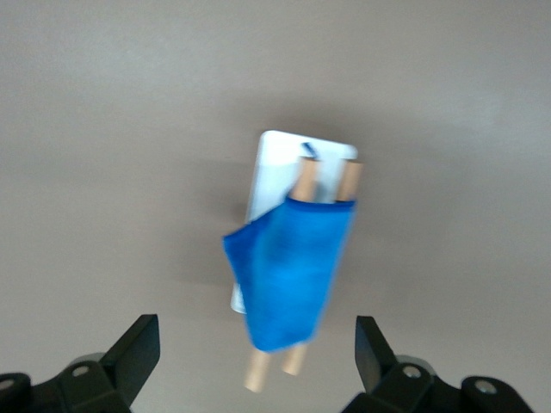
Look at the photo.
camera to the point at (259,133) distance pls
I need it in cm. about 38.1 centimetres
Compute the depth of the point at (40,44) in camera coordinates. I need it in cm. about 34.3 centimetres
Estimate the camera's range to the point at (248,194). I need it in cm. about 40.3 centimetres
